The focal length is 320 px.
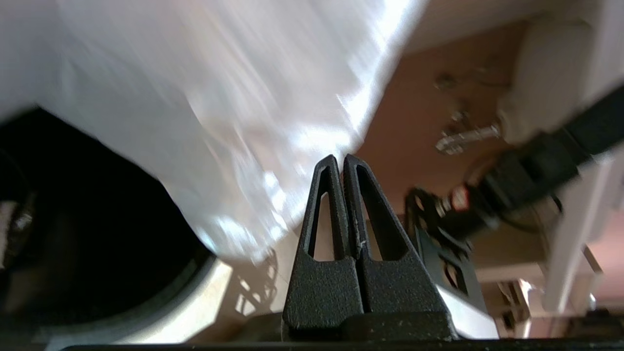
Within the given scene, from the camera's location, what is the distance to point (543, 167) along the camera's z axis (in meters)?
0.42

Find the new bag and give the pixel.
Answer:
(219, 122)

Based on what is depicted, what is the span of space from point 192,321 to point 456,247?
1.605 feet

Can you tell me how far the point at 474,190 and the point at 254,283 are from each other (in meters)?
0.54

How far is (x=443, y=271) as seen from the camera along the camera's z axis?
498mm

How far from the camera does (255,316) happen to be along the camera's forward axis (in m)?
0.71

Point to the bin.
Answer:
(73, 234)

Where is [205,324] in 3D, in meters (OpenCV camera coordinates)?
(-0.203, 0.280, 0.605)

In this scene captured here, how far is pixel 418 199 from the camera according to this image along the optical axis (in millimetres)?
583

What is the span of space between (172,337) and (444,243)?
19.24 inches

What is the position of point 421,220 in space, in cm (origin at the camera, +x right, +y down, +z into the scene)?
(18.9, 7.1, 53.9)

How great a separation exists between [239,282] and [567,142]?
65.6 cm

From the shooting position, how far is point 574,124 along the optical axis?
40.3 centimetres

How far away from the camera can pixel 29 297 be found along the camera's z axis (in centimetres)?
34.3

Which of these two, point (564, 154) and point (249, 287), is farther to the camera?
point (249, 287)

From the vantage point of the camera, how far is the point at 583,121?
1.306 feet

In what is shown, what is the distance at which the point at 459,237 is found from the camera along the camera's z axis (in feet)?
1.72
